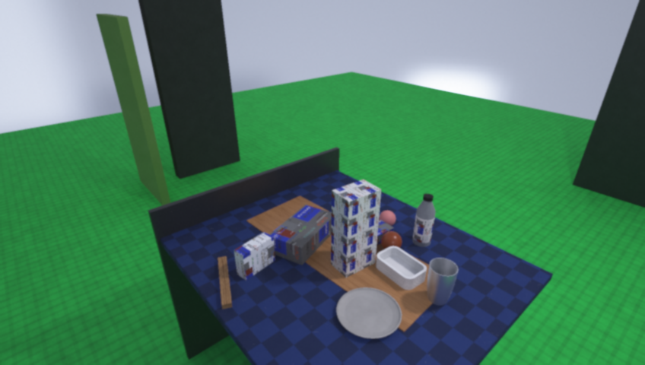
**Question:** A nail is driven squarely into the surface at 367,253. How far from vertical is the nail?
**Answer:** About 90°.

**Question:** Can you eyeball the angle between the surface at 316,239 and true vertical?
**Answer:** About 1°.

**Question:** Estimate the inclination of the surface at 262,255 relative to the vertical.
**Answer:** About 0°.

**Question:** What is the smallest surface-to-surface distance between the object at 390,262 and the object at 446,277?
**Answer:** About 3cm.

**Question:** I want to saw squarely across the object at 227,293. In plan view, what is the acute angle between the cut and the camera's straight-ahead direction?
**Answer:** About 73°.

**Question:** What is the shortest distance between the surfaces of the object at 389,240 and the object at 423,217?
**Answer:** About 6cm.

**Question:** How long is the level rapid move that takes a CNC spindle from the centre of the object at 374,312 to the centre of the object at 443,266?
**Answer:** About 20cm.

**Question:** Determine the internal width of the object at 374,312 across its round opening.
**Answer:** About 16cm.

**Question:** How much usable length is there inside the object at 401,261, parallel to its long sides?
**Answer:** About 12cm.

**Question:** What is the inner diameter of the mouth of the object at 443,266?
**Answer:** About 7cm.

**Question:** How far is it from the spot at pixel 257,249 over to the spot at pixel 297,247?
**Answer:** About 12cm.

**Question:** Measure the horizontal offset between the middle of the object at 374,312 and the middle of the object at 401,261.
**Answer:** About 19cm.

